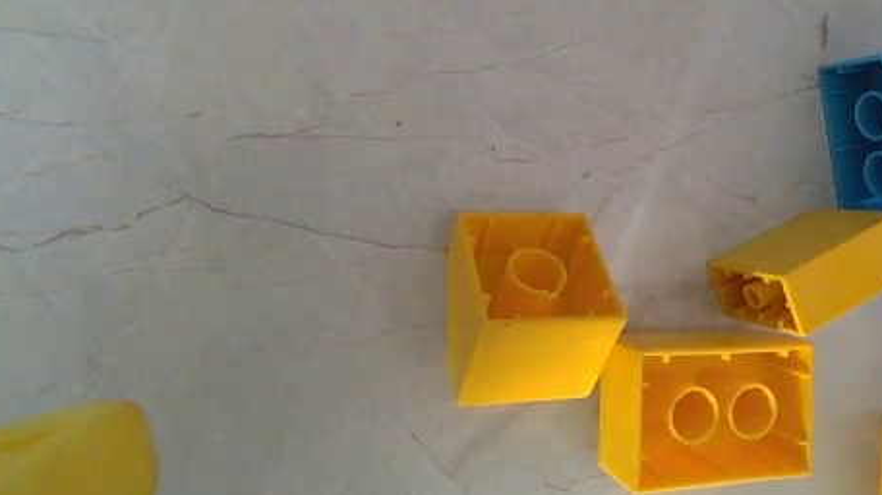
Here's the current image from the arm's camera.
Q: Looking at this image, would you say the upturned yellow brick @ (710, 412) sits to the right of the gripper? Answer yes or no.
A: yes
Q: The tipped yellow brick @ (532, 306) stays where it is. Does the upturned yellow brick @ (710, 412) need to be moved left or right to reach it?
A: left
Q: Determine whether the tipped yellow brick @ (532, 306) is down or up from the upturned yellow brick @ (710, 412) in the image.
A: up
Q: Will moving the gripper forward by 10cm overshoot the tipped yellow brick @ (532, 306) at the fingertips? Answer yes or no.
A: yes
